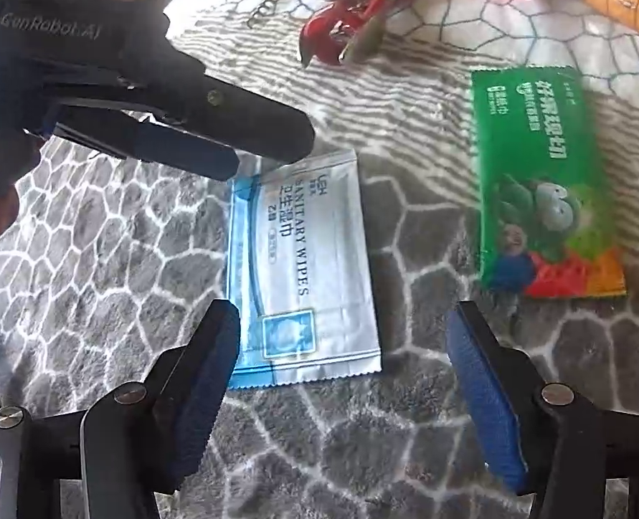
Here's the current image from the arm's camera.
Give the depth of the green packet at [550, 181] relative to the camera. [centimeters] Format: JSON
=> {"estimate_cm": 16.6}
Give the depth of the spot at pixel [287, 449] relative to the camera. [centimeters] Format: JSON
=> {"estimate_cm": 16.6}
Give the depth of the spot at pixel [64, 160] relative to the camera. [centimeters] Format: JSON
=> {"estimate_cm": 31.8}
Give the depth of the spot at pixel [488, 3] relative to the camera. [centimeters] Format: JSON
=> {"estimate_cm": 22.9}
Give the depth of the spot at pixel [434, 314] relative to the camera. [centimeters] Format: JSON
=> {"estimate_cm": 16.8}
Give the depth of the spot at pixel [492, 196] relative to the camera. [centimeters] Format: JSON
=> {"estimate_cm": 17.5}
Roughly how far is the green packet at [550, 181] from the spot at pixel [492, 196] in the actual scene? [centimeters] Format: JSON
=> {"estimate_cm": 2.7}
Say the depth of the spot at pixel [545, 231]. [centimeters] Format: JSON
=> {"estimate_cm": 15.9}
